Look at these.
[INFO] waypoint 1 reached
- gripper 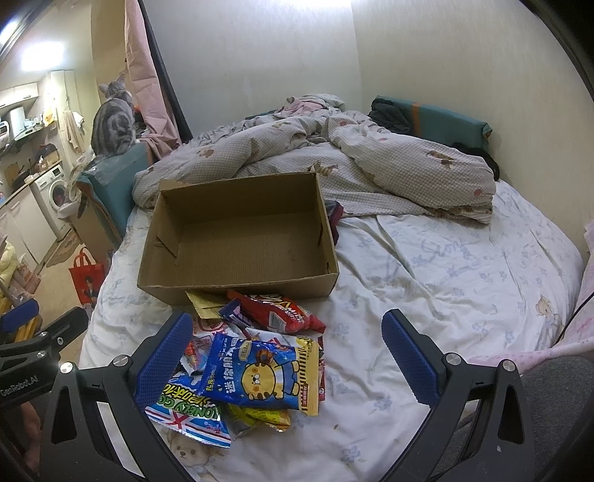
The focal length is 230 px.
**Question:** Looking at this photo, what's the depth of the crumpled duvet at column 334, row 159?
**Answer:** I'd say 0.599 metres.

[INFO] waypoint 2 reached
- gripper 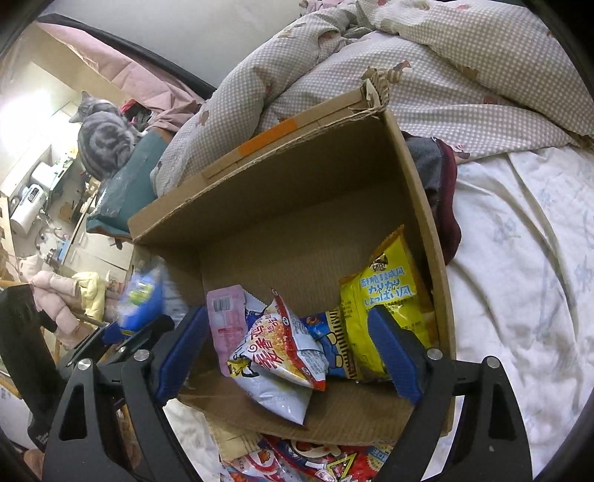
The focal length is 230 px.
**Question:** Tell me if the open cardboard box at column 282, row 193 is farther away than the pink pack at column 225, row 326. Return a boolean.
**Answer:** false

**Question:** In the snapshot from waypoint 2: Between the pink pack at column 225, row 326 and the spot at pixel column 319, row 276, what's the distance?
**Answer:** It comes to 0.125 metres.

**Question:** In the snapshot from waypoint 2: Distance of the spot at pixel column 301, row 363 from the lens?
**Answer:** 0.135 metres or so.

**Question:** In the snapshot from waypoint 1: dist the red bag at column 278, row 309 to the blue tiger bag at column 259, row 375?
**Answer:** That's roughly 0.078 metres.

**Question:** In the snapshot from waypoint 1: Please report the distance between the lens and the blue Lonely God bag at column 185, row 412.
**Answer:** It's about 0.169 metres away.

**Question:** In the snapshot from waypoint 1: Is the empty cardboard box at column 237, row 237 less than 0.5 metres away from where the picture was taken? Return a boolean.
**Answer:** true

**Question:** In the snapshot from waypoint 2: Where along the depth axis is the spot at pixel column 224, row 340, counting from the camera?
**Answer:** Depth: 0.244 metres.

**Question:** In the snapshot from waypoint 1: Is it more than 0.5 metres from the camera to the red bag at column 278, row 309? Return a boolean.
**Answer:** false

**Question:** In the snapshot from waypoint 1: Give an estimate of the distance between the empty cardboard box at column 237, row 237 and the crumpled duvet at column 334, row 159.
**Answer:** Somewhere around 0.366 metres.

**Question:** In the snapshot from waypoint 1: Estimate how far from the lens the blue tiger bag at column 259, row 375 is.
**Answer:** Approximately 0.189 metres.

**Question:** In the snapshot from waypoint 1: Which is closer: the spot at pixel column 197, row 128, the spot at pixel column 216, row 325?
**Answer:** the spot at pixel column 216, row 325

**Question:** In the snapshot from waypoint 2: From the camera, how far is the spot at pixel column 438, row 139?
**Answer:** About 0.169 metres.

